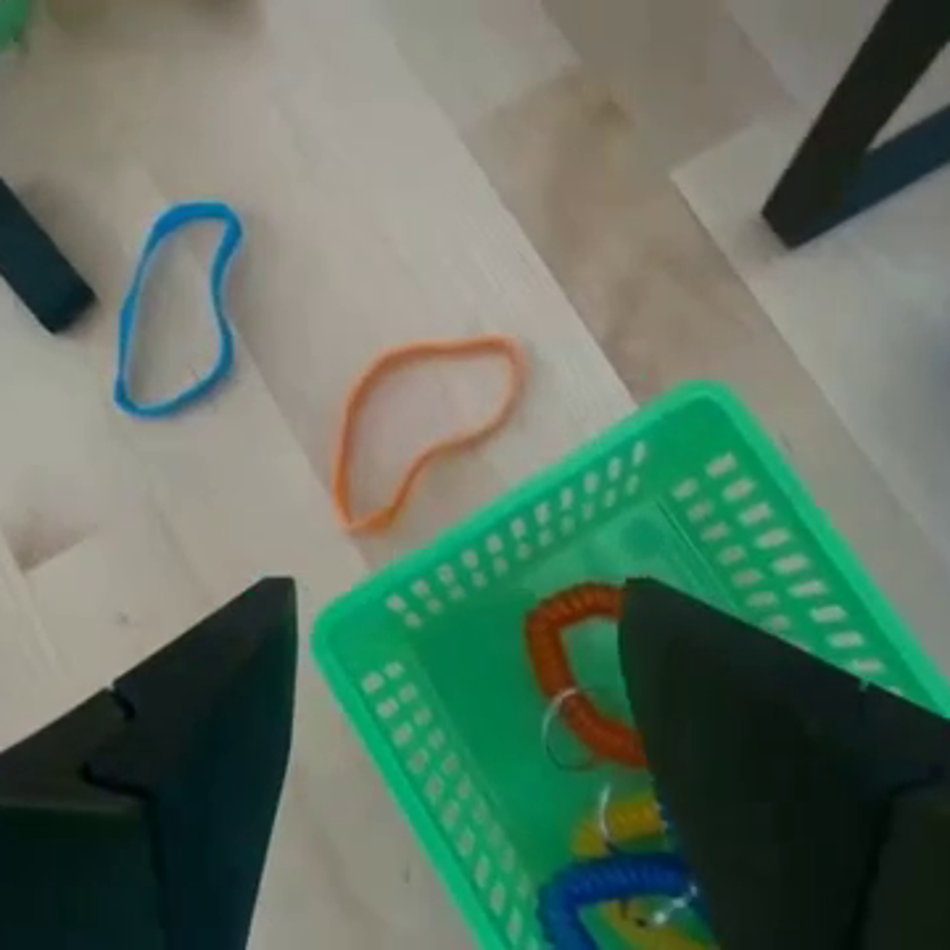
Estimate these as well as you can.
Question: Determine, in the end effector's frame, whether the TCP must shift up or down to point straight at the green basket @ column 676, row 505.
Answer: Down.

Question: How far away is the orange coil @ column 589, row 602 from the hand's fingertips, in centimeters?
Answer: 13.8 centimetres.

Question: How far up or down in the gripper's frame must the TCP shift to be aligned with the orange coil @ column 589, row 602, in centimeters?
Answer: Down by 6.2 centimetres.

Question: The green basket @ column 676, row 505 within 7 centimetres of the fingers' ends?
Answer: No.

